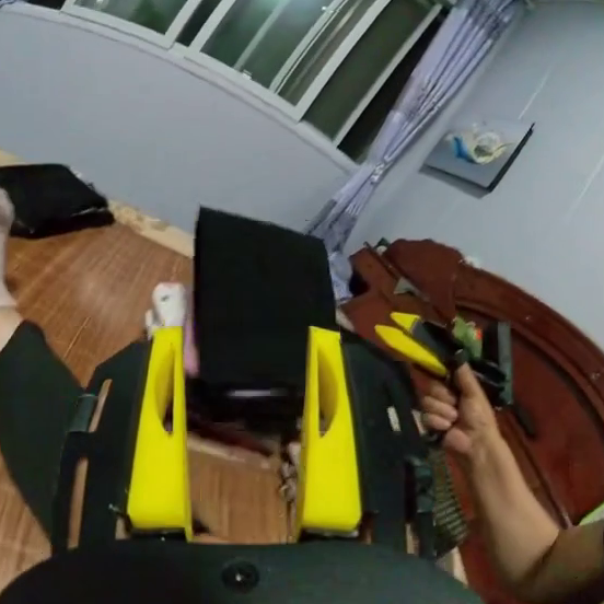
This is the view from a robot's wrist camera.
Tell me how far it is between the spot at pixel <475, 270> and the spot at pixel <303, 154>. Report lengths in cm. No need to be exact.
Just about 138 centimetres.

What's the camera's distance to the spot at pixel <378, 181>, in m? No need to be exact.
The camera is 2.18 metres from the spot at pixel <378, 181>.

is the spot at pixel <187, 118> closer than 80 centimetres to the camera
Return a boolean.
False

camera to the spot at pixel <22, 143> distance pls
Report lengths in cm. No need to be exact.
Close to 142 centimetres.

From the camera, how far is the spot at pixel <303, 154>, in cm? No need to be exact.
I'd estimate 210 centimetres.

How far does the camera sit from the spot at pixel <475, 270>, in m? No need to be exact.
I'd say 1.39 metres.

